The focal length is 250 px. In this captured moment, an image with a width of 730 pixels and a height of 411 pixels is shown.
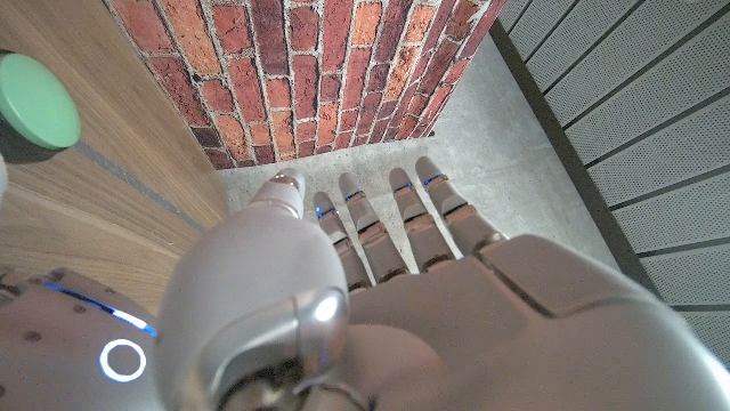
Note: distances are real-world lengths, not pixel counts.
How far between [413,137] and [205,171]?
0.79 m

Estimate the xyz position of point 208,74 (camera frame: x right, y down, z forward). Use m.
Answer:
(-0.323, -0.268, 0.541)

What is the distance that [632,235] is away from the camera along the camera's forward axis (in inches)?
45.15

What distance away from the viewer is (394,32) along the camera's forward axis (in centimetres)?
59.6

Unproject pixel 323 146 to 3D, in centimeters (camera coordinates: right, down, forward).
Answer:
(-12.9, -21.3, 90.4)

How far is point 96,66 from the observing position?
34.5 centimetres

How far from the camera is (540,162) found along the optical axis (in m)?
1.28

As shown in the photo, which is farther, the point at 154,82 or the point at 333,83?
the point at 333,83

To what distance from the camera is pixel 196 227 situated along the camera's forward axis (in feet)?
1.90

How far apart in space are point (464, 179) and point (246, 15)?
38.81 inches

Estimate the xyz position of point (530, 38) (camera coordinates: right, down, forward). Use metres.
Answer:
(0.878, -0.817, 1.303)

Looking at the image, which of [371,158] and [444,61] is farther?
[371,158]

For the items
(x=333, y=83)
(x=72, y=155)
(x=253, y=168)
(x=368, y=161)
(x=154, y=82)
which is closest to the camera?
(x=72, y=155)

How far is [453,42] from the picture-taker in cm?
68.8

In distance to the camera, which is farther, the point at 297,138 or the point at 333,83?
the point at 297,138

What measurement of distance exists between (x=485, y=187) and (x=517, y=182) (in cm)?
18.5

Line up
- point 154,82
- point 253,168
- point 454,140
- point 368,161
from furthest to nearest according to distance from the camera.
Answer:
point 454,140 > point 368,161 > point 253,168 > point 154,82

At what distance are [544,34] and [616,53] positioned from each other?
32.3 centimetres

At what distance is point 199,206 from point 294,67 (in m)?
0.38

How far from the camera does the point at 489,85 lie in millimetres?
1369

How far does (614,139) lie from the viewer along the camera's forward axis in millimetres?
1121

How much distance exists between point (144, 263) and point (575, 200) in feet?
5.37

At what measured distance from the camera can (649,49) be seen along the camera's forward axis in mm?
957
